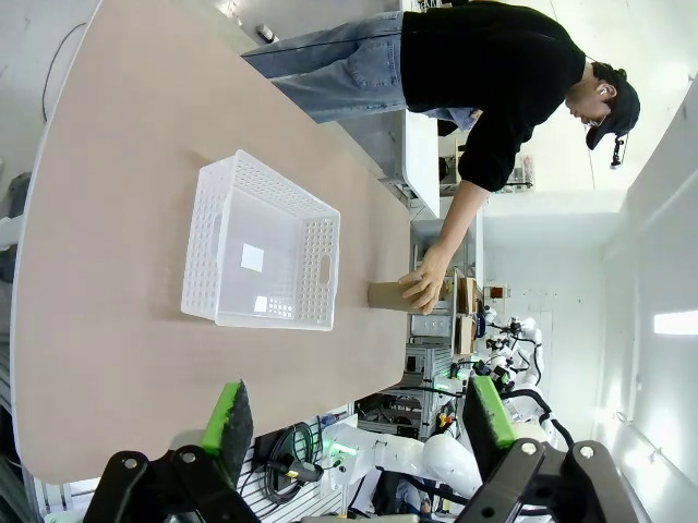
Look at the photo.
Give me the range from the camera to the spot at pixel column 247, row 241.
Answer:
Measured from the camera, the spot at pixel column 247, row 241 is 58.3 cm away.
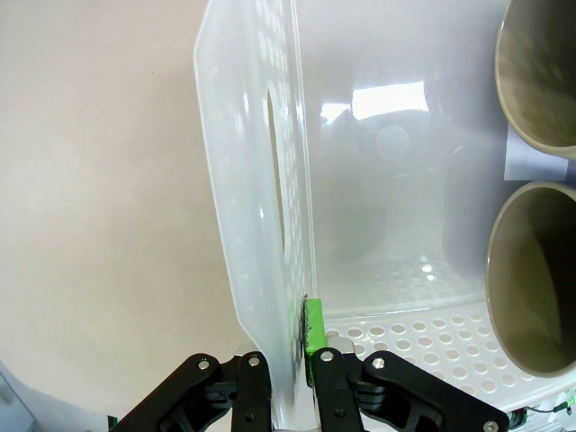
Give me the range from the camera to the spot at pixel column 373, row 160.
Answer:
Measured from the camera, the spot at pixel column 373, row 160 is 16.8 cm away.
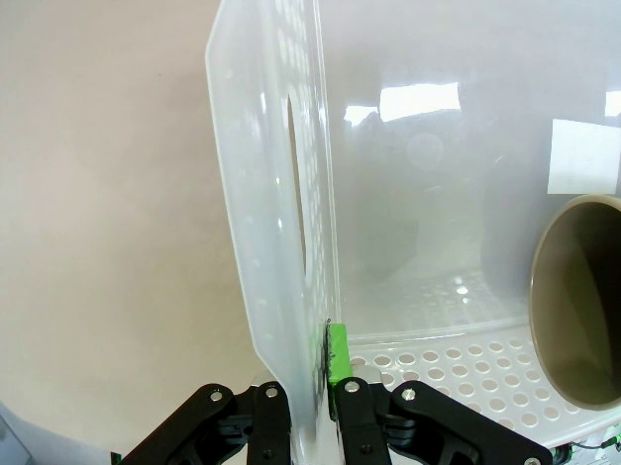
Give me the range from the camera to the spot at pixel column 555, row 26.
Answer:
Measured from the camera, the spot at pixel column 555, row 26 is 14.0 cm away.
